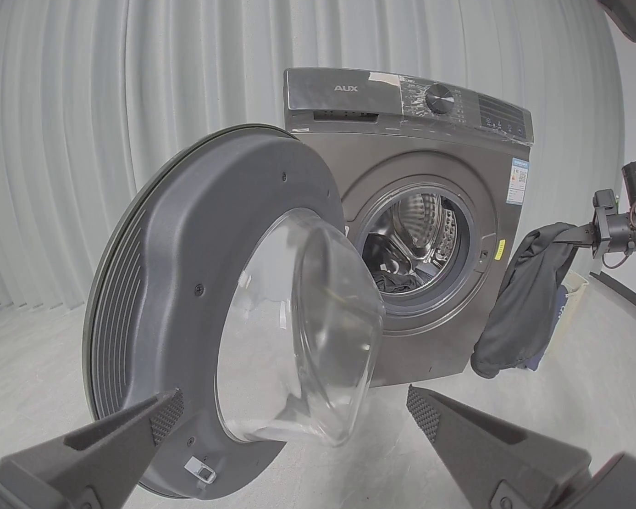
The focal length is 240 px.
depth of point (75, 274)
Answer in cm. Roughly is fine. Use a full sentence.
Point (75, 274) lies at roughly 89 centimeters from the camera.

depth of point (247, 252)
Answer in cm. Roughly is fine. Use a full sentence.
Point (247, 252) lies at roughly 18 centimeters from the camera.

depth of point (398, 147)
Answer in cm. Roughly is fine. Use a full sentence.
Point (398, 147) lies at roughly 44 centimeters from the camera.

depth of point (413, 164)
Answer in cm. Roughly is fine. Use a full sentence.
Point (413, 164) lies at roughly 46 centimeters from the camera.

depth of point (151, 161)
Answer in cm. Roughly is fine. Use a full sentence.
Point (151, 161) lies at roughly 79 centimeters from the camera.

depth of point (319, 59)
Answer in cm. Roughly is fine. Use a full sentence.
Point (319, 59) lies at roughly 75 centimeters from the camera.

